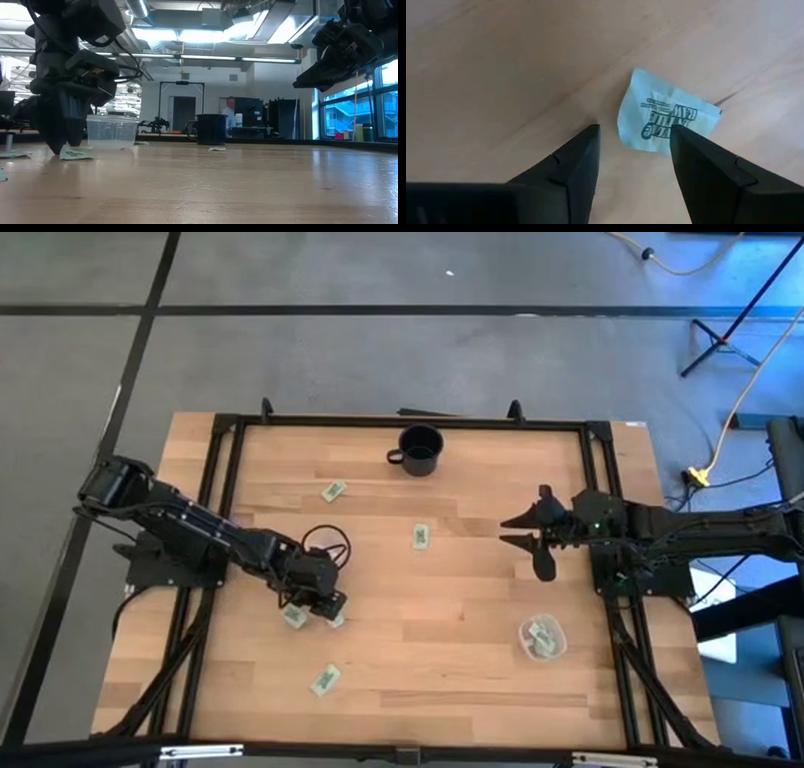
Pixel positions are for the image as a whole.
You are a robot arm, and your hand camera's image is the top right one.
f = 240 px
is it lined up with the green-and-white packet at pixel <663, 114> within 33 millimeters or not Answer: yep
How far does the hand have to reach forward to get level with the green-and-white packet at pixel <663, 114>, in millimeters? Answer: 10
